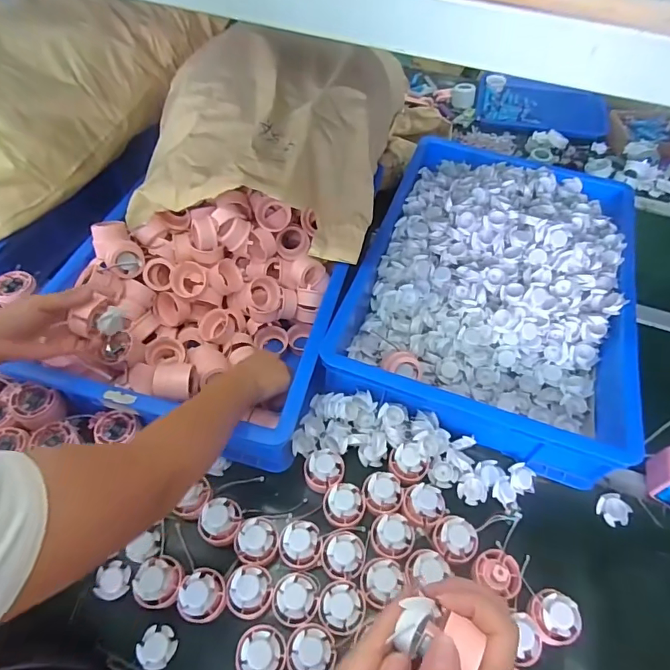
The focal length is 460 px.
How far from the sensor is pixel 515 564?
22.26 inches

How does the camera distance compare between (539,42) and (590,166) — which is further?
(590,166)

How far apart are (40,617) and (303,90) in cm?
75.8

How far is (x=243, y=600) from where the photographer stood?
0.515m

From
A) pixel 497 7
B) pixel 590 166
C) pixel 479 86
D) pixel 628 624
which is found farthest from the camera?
pixel 479 86

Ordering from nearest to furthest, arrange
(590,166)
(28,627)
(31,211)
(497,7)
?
(497,7), (28,627), (31,211), (590,166)

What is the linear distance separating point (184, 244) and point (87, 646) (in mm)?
528

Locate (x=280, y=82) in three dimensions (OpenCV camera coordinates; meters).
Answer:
(-0.084, -0.385, 0.703)

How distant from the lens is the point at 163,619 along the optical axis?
0.523 metres

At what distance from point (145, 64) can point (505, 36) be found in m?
0.677

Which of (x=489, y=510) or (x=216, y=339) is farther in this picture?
(x=216, y=339)

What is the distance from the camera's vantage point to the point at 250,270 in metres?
0.728

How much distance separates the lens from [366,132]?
68.8cm

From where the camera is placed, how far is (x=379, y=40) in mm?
352

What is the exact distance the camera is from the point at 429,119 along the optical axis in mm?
1043

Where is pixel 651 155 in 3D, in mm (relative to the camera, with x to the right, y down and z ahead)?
(719, -407, 1044)

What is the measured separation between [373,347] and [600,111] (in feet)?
3.167

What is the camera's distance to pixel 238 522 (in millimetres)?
577

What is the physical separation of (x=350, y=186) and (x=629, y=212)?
0.516 metres

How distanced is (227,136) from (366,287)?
0.312 meters

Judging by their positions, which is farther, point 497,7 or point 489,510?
point 489,510

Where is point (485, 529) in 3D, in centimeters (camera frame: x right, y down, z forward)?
(20.0, 25.8, 60.9)

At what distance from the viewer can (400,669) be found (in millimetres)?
262
